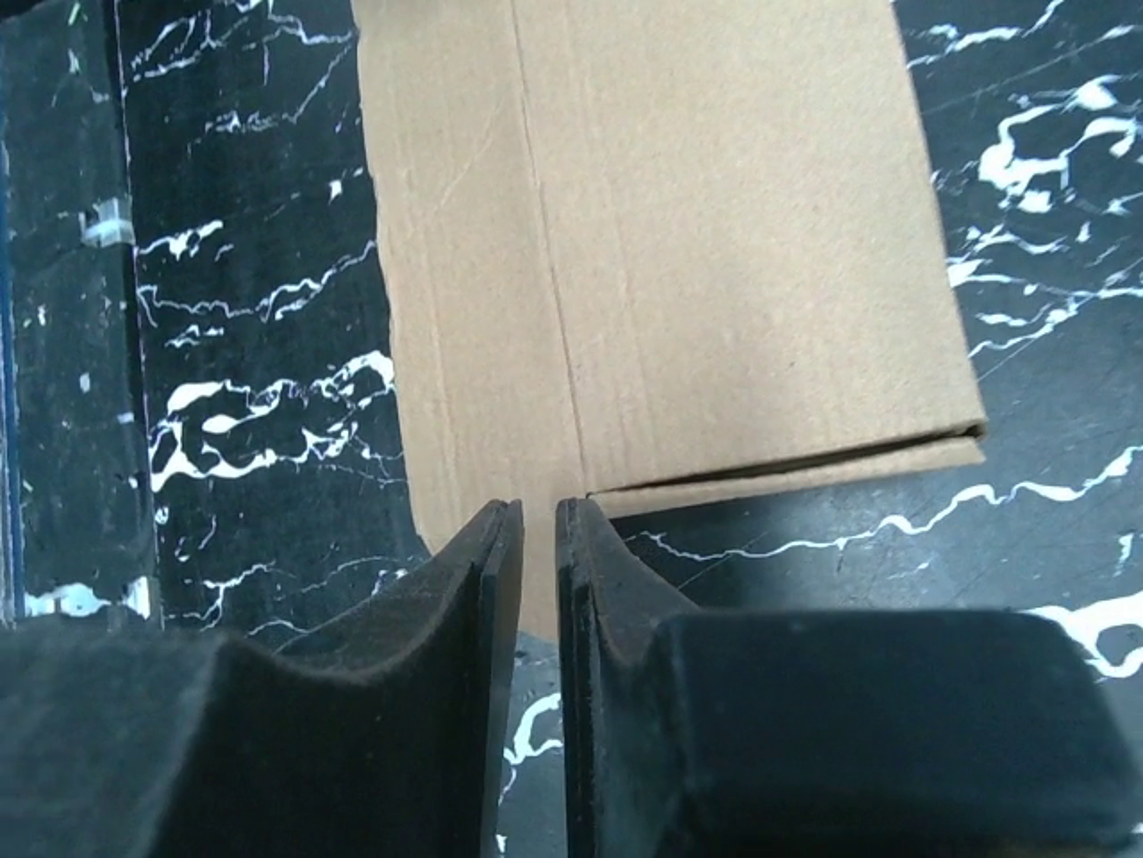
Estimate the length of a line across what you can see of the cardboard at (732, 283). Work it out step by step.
Physical span ~ 13.8 cm
Edge pixels: (394, 325), (943, 257)
Span in the image = sqrt((943 - 394)**2 + (325 - 257)**2) = 553 px
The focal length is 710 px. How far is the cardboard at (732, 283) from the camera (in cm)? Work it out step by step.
Depth = focal length * physical span / span in the image = 710 * 13.8 / 553 = 17.7 cm
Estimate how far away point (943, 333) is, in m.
0.154
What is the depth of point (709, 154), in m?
0.173
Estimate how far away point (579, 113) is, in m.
0.184
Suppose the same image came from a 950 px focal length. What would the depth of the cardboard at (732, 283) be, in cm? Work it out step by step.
Depth = focal length * physical span / span in the image = 950 * 13.8 / 553 = 23.7 cm
